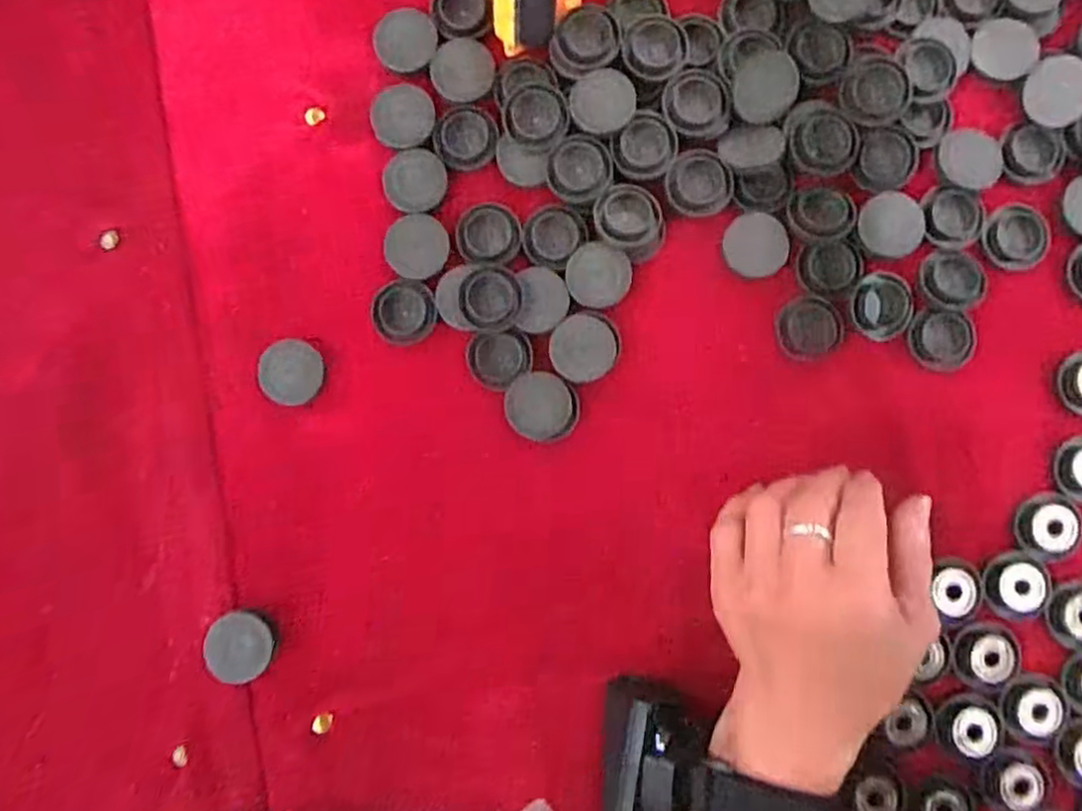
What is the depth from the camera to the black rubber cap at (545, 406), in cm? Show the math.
Opposite edges: (503, 406), (579, 406)
True size across the line of sight ≈ 3.8 cm
Size in pixels = 579 - 503 = 76 px
Focal length ≈ 690 px
Depth = focal length · true size / size in pixels = 690 · 3.8 / 76 = 34.5 cm
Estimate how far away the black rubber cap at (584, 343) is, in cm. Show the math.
Opposite edges: (584, 311), (584, 384)
True size across the line of sight ≈ 3.7 cm
Size in pixels = 384 - 311 = 73 px
Depth = focal length · true size / size in pixels = 690 · 3.7 / 73 = 35.0 cm
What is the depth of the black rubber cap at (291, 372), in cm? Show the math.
Opposite edges: (256, 372), (326, 372)
True size across the line of sight ≈ 3.6 cm
Size in pixels = 326 - 256 = 70 px
Depth = focal length · true size / size in pixels = 690 · 3.6 / 70 = 35.5 cm
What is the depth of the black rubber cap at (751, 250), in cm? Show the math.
Opposite edges: (721, 245), (790, 245)
True size across the line of sight ≈ 3.5 cm
Size in pixels = 790 - 721 = 69 px
Depth = focal length · true size / size in pixels = 690 · 3.5 / 69 = 35.0 cm
